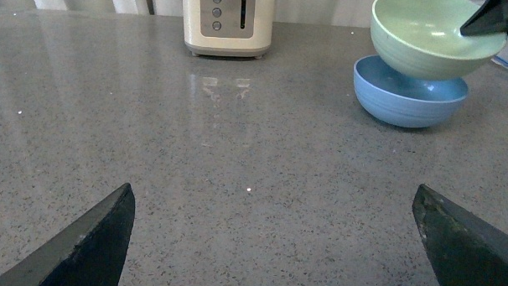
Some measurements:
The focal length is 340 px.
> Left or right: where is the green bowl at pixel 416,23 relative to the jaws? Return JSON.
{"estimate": "right"}
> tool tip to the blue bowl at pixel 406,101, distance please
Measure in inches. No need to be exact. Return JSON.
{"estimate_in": 12}
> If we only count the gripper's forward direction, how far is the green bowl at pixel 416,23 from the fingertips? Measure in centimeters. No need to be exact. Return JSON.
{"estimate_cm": 37}
